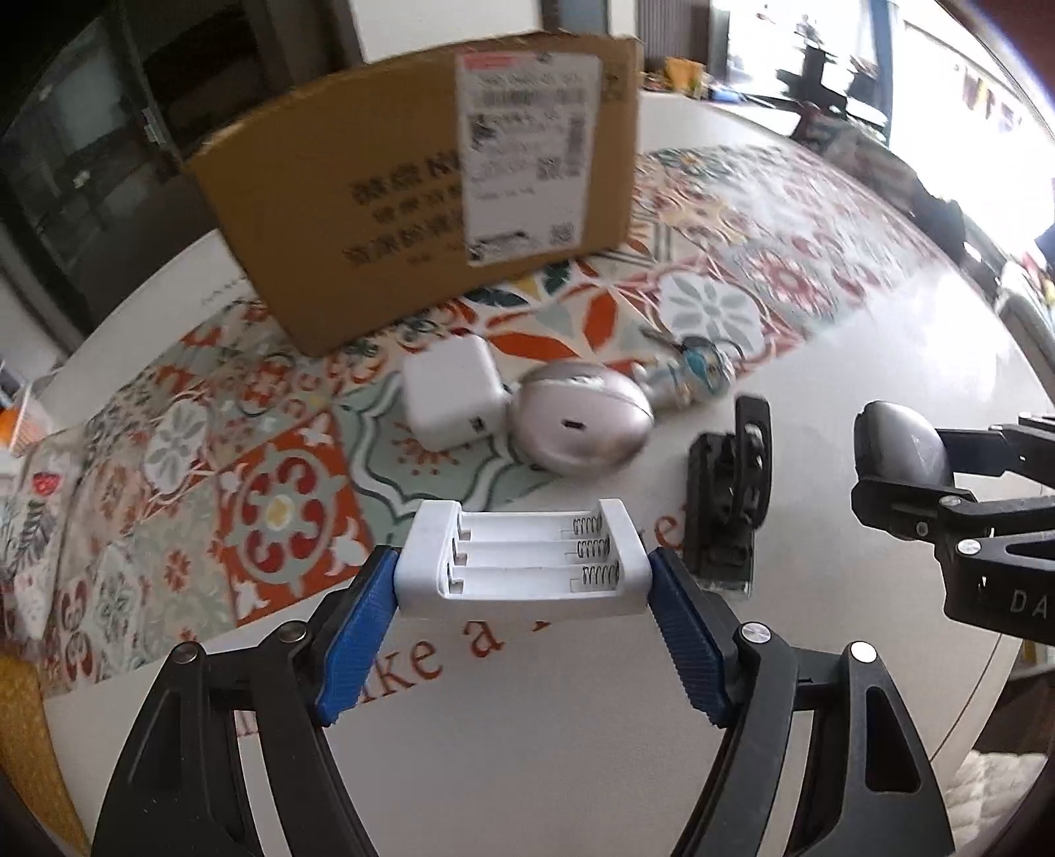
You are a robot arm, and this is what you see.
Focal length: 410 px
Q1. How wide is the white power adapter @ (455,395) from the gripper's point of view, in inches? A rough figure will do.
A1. 2 in.

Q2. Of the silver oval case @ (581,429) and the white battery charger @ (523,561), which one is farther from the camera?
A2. The silver oval case.

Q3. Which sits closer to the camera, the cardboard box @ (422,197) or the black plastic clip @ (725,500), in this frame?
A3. The black plastic clip.

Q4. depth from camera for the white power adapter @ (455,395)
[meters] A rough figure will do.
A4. 0.17 m.

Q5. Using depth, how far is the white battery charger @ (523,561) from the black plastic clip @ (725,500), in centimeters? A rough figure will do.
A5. 8 cm.

